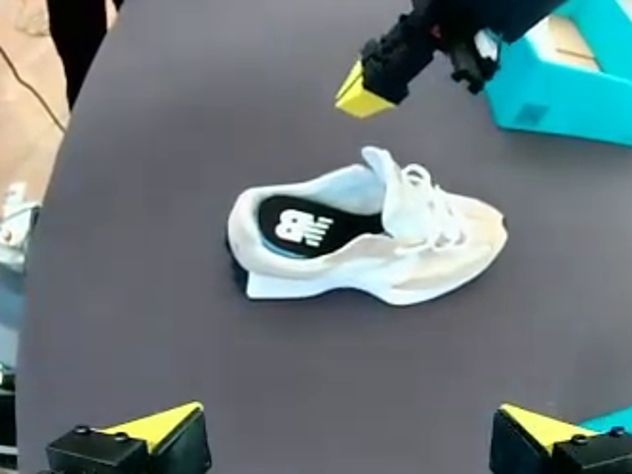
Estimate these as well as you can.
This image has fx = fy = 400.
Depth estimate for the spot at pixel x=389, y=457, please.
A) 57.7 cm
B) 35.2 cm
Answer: B) 35.2 cm
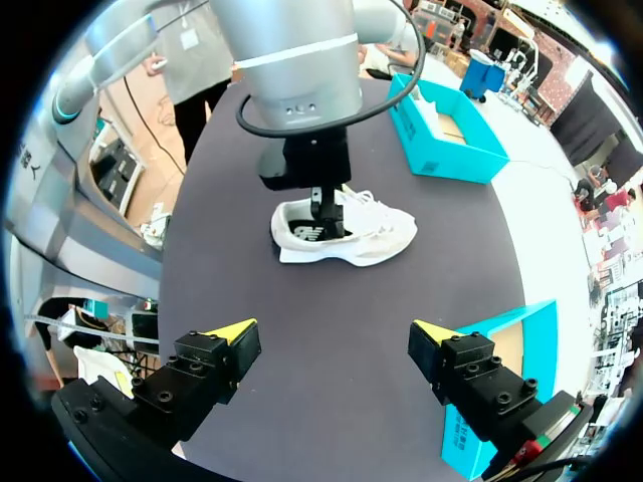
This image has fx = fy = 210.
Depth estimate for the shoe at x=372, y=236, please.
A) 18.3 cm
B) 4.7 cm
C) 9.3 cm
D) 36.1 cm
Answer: D) 36.1 cm
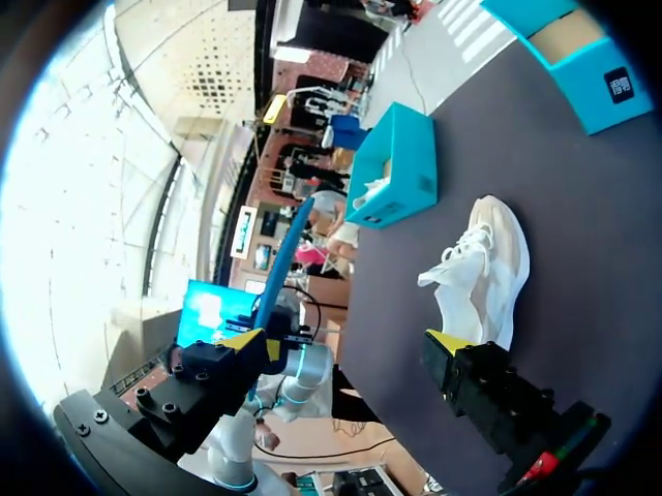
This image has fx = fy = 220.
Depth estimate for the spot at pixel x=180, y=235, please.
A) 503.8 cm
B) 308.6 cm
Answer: A) 503.8 cm
